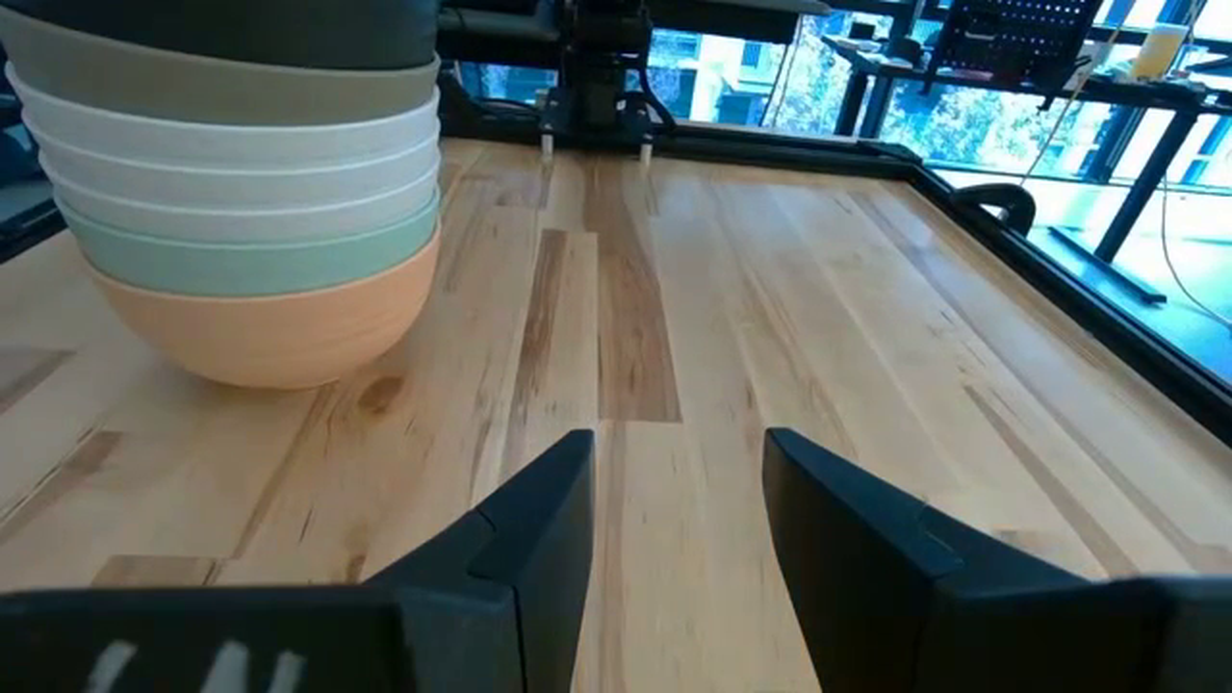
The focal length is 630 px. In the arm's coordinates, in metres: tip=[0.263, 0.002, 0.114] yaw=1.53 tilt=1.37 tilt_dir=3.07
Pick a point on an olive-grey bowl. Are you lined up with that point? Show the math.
Olive-grey bowl: pixel (212, 81)
Where the gripper would land if it went straight down: below the image
Error right in the image ≈ -0.146 m
Error up in the image ≈ 0.129 m
Image right, in the arm's axes = (cos(yaw), sin(yaw)) = (cos(1.53), sin(1.53)) = (0.041, 0.999)
Image up, in the arm's axes = (-sin(yaw), cos(yaw)) = (-0.999, 0.041)
Move = error right × image right + error up × image up = -0.146 × (0.041, 0.999) + 0.129 × (-0.999, 0.041) = (-0.135, -0.141) m
Target = tip + move = (0.263, 0.002) + (-0.135, -0.141) = (0.128, -0.139) m
Distance to move = √((-0.135)² + (-0.141)²) = 0.195 m
Lined up (within 0.02 m)? 0.195 ≥ 0.02, so no
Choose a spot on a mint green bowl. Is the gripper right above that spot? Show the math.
Mint green bowl: pixel (260, 251)
Where the gripper would land if it went straight down: below the image
Error right in the image ≈ -0.144 m
Error up in the image ≈ 0.132 m
Image right, in the arm's axes = (cos(yaw), sin(yaw)) = (cos(1.53), sin(1.53)) = (0.041, 0.999)
Image up, in the arm's axes = (-sin(yaw), cos(yaw)) = (-0.999, 0.041)
Move = error right × image right + error up × image up = -0.144 × (0.041, 0.999) + 0.132 × (-0.999, 0.041) = (-0.138, -0.138) m
Target = tip + move = (0.263, 0.002) + (-0.138, -0.138) = (0.125, -0.136) m
Distance to move = √((-0.138)² + (-0.138)²) = 0.195 m
Lined up (within 0.02 m)? 0.195 ≥ 0.02, so no
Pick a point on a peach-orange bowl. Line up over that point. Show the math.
Peach-orange bowl: pixel (270, 318)
Where the gripper would land if it went straight down: below the image
Error right in the image ≈ -0.146 m
Error up in the image ≈ 0.132 m
Image right, in the arm's axes = (cos(yaw), sin(yaw)) = (cos(1.53), sin(1.53)) = (0.041, 0.999)
Image up, in the arm's axes = (-sin(yaw), cos(yaw)) = (-0.999, 0.041)
Move = error right × image right + error up × image up = -0.146 × (0.041, 0.999) + 0.132 × (-0.999, 0.041) = (-0.138, -0.140) m
Target = tip + move = (0.263, 0.002) + (-0.138, -0.140) = (0.125, -0.138) m
Distance to move = √((-0.138)² + (-0.140)²) = 0.197 m
Lined up before the move (within 0.02 m)? 0.197 ≥ 0.02, so no
